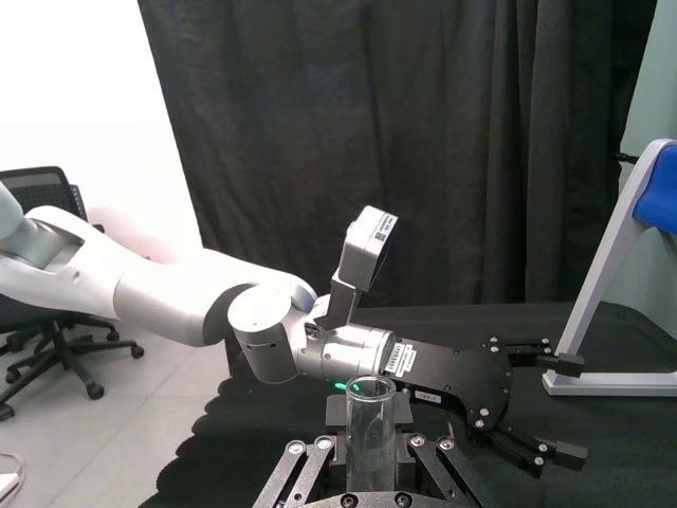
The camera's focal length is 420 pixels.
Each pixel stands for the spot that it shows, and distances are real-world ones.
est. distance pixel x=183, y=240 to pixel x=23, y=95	1085 millimetres
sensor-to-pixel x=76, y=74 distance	2027 millimetres
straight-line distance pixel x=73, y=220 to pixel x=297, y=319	317 millimetres
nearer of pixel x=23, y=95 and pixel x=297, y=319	Pixel x=297, y=319
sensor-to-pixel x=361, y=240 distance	257 millimetres
